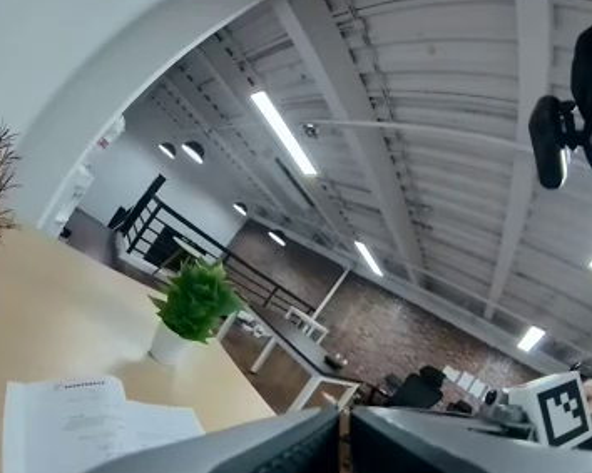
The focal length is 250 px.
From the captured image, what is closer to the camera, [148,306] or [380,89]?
[148,306]

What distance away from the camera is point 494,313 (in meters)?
3.287

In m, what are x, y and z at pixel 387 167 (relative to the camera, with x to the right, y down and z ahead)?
(1.030, -0.831, 2.824)

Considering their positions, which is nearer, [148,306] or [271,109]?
[148,306]

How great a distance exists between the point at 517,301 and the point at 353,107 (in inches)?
141.73

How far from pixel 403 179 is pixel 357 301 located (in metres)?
2.552

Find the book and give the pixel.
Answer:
[82, 425]

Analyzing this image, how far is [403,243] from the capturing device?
3.568m

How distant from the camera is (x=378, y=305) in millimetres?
4395

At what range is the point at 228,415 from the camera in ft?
1.710

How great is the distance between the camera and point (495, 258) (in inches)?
102.76

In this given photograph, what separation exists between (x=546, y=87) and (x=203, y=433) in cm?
197.6

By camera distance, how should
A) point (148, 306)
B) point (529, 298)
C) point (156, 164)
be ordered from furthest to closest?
1. point (156, 164)
2. point (529, 298)
3. point (148, 306)

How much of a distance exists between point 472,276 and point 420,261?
38.31 inches

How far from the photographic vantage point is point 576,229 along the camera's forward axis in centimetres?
146.6

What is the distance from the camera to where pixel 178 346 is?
0.573 m

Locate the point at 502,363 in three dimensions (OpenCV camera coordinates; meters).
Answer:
(3.538, 2.134, 3.071)

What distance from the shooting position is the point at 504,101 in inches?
54.65
